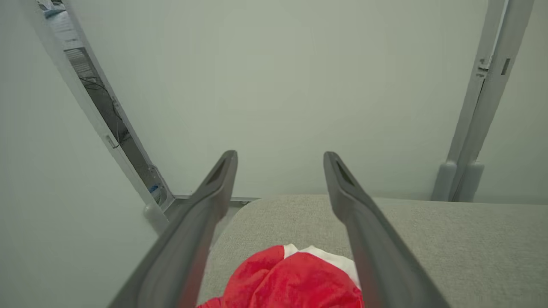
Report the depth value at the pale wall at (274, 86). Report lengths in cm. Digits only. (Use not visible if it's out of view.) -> 53.2
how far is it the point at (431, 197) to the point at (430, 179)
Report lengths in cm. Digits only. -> 6.8
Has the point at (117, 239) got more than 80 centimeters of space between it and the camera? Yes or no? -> No.
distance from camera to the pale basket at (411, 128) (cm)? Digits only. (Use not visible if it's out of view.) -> not visible
